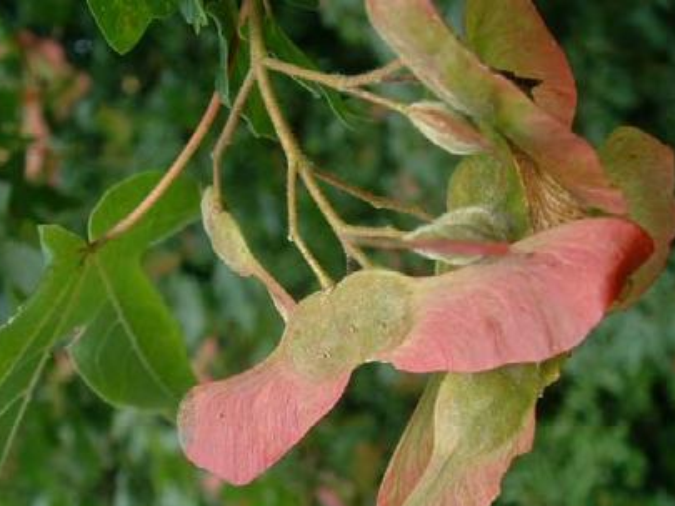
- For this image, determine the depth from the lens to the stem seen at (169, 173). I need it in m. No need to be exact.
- 0.28 m
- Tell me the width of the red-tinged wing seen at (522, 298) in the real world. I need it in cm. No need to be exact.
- 1 cm
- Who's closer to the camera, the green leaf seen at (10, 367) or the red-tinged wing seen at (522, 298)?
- the red-tinged wing
